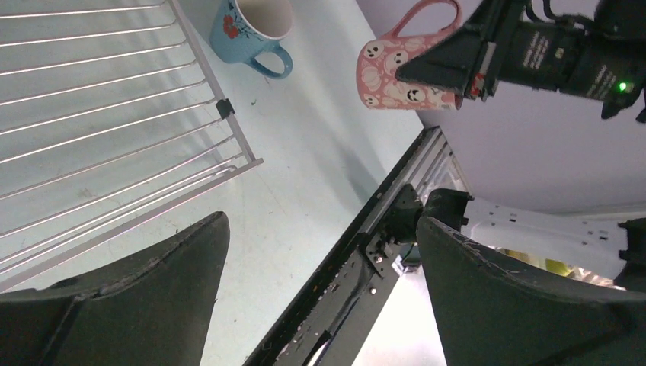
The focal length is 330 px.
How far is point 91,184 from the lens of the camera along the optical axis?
0.334 meters

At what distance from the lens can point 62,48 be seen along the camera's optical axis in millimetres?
337

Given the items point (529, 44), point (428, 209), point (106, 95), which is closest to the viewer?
point (529, 44)

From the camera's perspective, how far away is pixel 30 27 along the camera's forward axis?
322mm

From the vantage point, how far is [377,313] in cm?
56.5

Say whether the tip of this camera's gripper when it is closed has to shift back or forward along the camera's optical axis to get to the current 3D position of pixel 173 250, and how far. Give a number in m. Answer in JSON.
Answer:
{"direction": "back", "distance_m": 0.051}

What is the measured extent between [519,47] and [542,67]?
2.7cm

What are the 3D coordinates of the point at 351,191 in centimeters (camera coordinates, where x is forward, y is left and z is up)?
(57.8, -4.7, -1.2)

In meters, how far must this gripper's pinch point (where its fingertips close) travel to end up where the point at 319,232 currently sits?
0.373

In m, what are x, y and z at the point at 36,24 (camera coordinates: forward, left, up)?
(0.326, 0.289, 0.160)

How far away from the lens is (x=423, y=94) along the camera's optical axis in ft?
1.215

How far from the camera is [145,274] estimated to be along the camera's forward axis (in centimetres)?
8.2

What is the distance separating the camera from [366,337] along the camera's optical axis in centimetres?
54.0

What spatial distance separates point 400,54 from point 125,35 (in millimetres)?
319

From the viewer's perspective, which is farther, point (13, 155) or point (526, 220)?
point (526, 220)

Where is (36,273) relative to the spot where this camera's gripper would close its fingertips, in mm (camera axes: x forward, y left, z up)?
(135, 251, -60)

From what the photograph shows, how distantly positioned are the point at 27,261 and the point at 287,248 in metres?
0.283

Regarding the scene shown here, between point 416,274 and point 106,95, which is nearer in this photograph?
point 106,95

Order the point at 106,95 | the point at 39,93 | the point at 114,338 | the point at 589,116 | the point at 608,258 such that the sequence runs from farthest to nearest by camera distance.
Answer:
1. the point at 589,116
2. the point at 608,258
3. the point at 106,95
4. the point at 39,93
5. the point at 114,338

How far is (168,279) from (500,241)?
49.2 centimetres

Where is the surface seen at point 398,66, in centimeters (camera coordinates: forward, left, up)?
(36.5, -8.3, 13.1)

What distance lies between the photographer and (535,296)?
65 mm

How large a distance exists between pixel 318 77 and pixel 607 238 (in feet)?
1.576

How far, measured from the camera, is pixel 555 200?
2.486ft

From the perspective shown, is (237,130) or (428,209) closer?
(237,130)

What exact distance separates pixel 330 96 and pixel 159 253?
51.9cm

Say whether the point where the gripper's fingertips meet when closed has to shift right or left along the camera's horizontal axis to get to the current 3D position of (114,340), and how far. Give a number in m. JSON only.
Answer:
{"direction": "left", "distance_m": 0.044}
